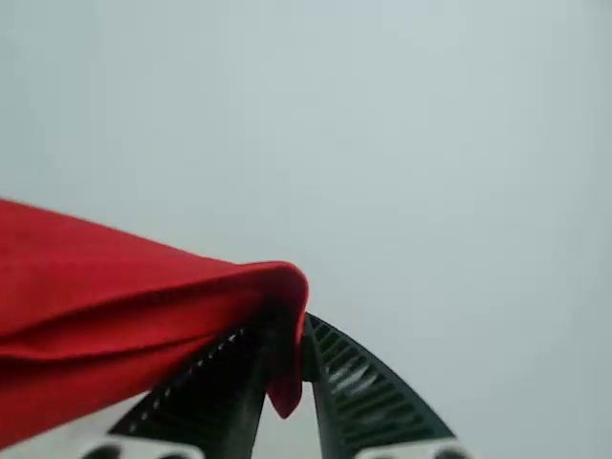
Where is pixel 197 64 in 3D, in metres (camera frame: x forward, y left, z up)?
(0.323, 0.088, 0.124)

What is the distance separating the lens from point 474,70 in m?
0.356

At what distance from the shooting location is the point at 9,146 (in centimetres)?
30.5

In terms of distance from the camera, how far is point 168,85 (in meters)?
0.319

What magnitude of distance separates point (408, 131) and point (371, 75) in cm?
5.4

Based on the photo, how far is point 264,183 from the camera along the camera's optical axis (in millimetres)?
329

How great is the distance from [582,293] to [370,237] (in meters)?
0.198

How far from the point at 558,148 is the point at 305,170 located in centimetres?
21.9

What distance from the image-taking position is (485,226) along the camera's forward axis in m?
0.364

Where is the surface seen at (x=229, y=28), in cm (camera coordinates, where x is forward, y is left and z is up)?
(32.8, 6.5, 15.3)

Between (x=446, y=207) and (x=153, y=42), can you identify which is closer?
(x=153, y=42)

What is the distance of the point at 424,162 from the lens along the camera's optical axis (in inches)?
13.90

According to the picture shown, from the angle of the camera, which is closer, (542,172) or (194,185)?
(194,185)

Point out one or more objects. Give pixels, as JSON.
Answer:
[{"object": "red shirt", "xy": [124, 297]}]

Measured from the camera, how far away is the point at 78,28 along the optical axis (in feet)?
1.019

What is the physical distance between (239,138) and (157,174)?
0.216 feet

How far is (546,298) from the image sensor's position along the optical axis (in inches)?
14.71

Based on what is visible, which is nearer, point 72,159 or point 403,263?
point 72,159
